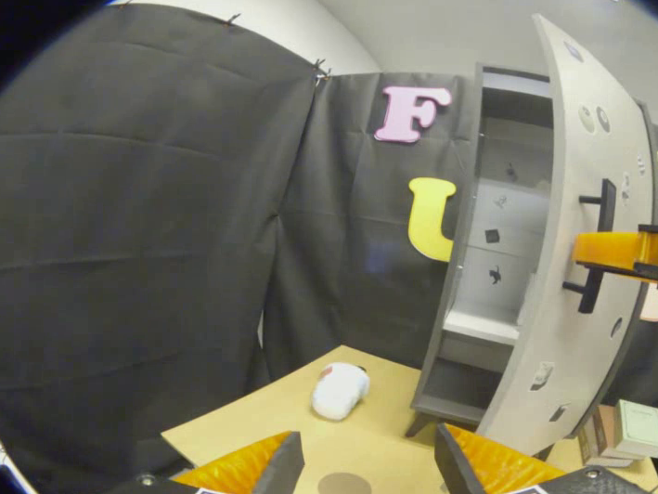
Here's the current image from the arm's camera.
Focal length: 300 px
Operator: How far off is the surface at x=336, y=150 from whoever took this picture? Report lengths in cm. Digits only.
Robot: 119.1
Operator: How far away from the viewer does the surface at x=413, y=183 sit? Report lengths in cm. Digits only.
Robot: 103.1
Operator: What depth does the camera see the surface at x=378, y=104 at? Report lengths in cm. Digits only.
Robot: 114.3
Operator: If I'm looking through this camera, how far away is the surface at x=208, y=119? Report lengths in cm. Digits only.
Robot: 93.3
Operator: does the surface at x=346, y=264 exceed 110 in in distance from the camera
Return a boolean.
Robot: false
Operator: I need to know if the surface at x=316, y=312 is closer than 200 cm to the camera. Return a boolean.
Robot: true
